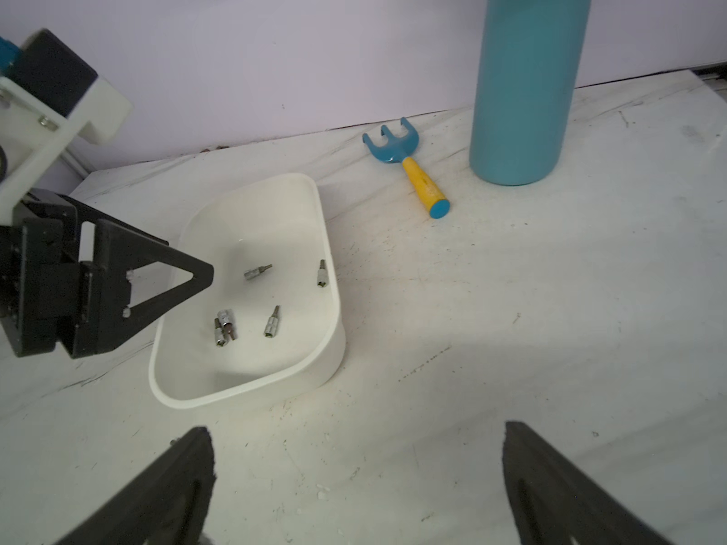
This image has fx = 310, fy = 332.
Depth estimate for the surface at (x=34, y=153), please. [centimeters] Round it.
15 centimeters
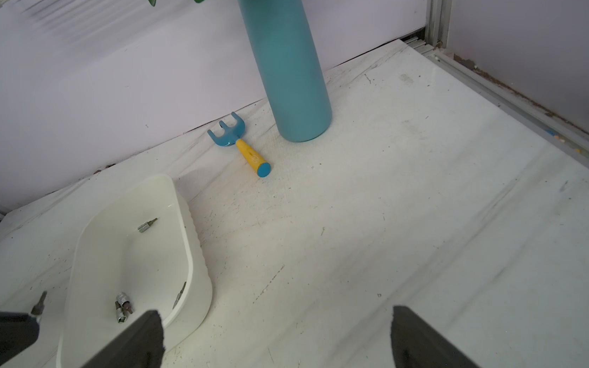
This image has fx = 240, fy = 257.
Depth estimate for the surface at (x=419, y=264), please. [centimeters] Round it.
25 centimeters
